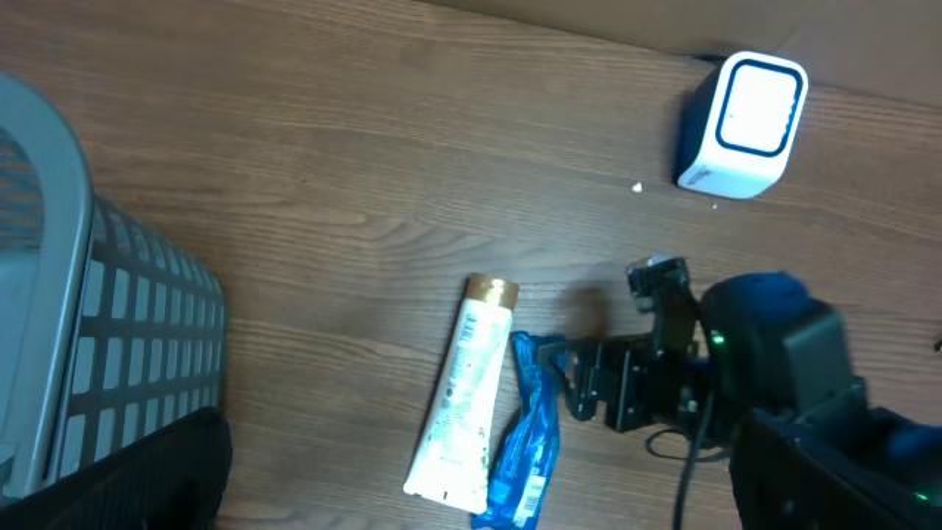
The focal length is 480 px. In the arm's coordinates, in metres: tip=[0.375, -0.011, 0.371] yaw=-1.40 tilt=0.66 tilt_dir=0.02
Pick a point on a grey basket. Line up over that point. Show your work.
Grey basket: at (112, 302)
Spot straight below the gripper: (426, 374)
Error right in the picture ≈ -0.165 m
Error up in the picture ≈ 0.042 m
Picture right, in the arm's axes = (cos(yaw), sin(yaw)) = (cos(-1.40), sin(-1.40)) = (0.170, -0.985)
Picture up, in the arm's axes = (-sin(yaw), cos(yaw)) = (0.985, 0.170)
Move = error right * picture right + error up * picture up = -0.165 * (0.170, -0.985) + 0.042 * (0.985, 0.170) = (0.013, 0.170) m
Target = tip + move = (0.375, -0.011) + (0.013, 0.170) = (0.388, 0.159) m
Distance to move = sqrt(0.013^2 + 0.170^2) = 0.170 m
Lined up before the move (within 0.02 m)? 0.170 >= 0.02, so no
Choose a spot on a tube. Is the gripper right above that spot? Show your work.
Tube: at (446, 479)
Spot straight below the gripper: (426, 374)
Error right in the picture ≈ 0.020 m
Error up in the picture ≈ -0.092 m
Picture right, in the arm's axes = (cos(yaw), sin(yaw)) = (cos(-1.40), sin(-1.40)) = (0.170, -0.985)
Picture up, in the arm's axes = (-sin(yaw), cos(yaw)) = (0.985, 0.170)
Move = error right * picture right + error up * picture up = 0.020 * (0.170, -0.985) + (-0.092) * (0.985, 0.170) = (-0.087, -0.035) m
Target = tip + move = (0.375, -0.011) + (-0.087, -0.035) = (0.288, -0.046) m
Distance to move = sqrt((-0.087)^2 + (-0.035)^2) = 0.094 m
Lined up (within 0.02 m)? 0.094 >= 0.02, so no
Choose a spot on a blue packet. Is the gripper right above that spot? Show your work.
Blue packet: at (521, 476)
Spot straight below the gripper: (426, 374)
Error right in the picture ≈ 0.086 m
Error up in the picture ≈ -0.088 m
Picture right, in the arm's axes = (cos(yaw), sin(yaw)) = (cos(-1.40), sin(-1.40)) = (0.170, -0.985)
Picture up, in the arm's axes = (-sin(yaw), cos(yaw)) = (0.985, 0.170)
Move = error right * picture right + error up * picture up = 0.086 * (0.170, -0.985) + (-0.088) * (0.985, 0.170) = (-0.072, -0.100) m
Target = tip + move = (0.375, -0.011) + (-0.072, -0.100) = (0.303, -0.111) m
Distance to move = sqrt((-0.072)^2 + (-0.100)^2) = 0.123 m
Lined up (within 0.02 m)? 0.123 >= 0.02, so no
